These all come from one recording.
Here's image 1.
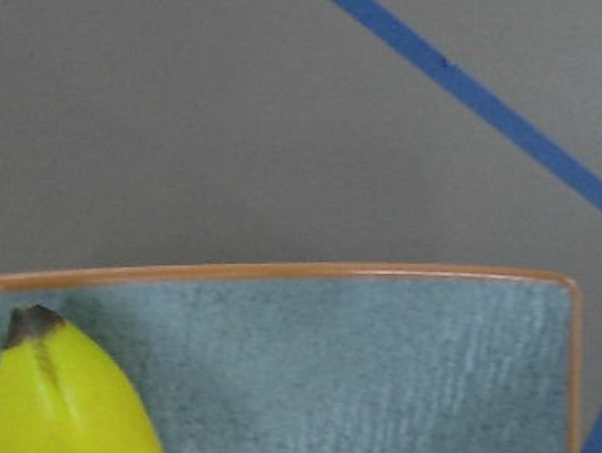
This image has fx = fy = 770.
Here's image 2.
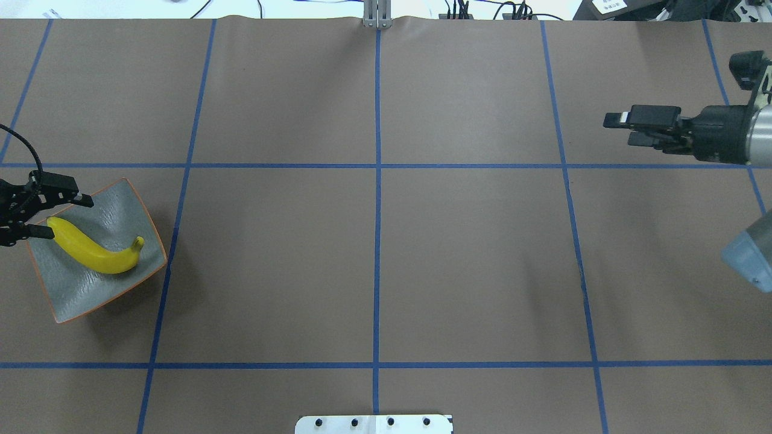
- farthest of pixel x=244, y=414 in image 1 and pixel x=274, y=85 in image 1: pixel x=274, y=85 in image 1
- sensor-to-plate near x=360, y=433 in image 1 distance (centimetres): 22.5
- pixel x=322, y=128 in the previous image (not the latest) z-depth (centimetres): 27.8
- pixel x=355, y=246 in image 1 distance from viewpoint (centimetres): 27.8
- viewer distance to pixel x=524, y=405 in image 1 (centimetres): 22.7
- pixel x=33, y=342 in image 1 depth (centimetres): 18.1
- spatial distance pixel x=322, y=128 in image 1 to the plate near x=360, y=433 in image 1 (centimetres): 11.0
